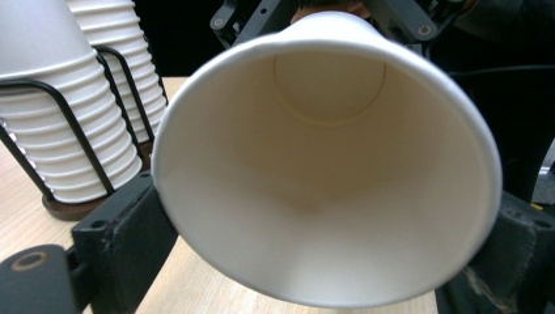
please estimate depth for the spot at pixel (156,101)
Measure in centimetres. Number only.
34.6
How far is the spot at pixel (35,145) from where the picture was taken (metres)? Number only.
0.229
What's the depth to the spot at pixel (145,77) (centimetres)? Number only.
32.6
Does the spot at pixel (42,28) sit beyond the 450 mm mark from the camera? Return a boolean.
False
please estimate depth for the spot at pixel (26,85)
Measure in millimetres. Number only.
201
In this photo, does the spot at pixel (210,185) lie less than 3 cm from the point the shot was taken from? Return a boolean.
False
